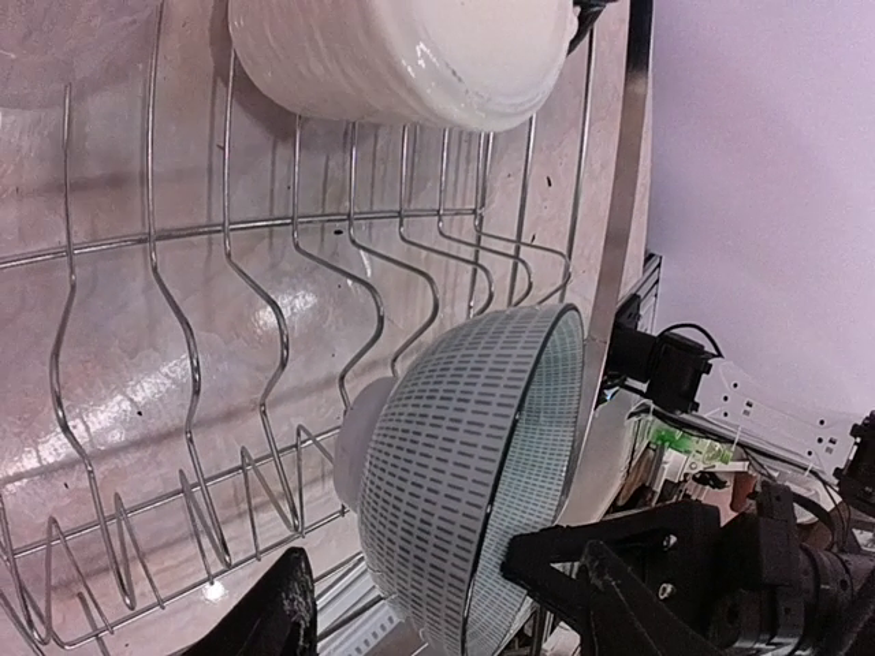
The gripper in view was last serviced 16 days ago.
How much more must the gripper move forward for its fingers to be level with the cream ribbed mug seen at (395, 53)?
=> 5.7 cm.
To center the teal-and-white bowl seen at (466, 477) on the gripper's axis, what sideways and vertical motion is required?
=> 0.5 cm right / 1.3 cm up.
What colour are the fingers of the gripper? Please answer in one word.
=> Black
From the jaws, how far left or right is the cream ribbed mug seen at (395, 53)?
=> 1.1 cm left.
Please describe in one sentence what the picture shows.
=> A robotic gripper has a finger inside the rim of a bowl patterned with small dashes at a metal wire rack, with a pale mug at the top and cluttered equipment in the background.
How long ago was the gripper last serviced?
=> The gripper was last serviced 16 days ago.
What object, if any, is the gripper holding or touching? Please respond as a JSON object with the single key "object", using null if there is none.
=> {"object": "bowl"}
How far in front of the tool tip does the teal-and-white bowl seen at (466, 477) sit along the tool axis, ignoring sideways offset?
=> 1.5 cm.
